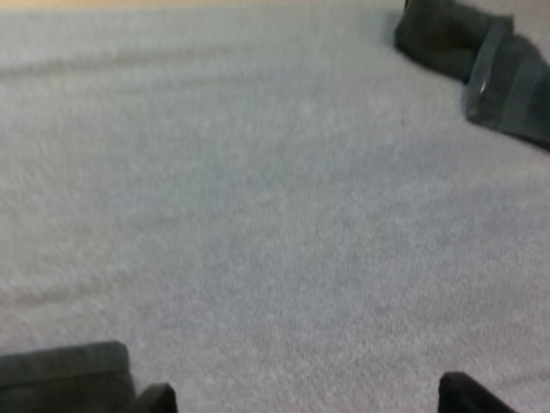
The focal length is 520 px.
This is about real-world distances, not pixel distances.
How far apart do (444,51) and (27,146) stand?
1.253 feet

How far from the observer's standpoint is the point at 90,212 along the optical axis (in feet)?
1.211

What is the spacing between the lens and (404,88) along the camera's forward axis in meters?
0.485

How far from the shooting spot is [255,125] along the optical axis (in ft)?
1.416

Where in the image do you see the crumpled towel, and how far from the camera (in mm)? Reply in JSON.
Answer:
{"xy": [481, 70], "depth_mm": 506}

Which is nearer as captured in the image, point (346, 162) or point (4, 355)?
point (4, 355)

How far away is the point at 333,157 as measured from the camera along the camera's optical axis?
436 mm

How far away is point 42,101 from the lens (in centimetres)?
39.8

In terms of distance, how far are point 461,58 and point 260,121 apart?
22.2 cm

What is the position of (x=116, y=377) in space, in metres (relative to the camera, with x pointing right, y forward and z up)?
(-0.105, 0.324, -0.099)

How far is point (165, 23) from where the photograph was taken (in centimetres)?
45.4

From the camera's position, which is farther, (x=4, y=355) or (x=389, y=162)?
(x=389, y=162)

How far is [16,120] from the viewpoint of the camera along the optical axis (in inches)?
15.22

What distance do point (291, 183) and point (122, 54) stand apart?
0.175 m

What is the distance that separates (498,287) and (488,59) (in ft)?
0.754

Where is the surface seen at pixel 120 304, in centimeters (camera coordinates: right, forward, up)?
(-11.0, 34.7, -5.8)

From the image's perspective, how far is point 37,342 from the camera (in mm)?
326
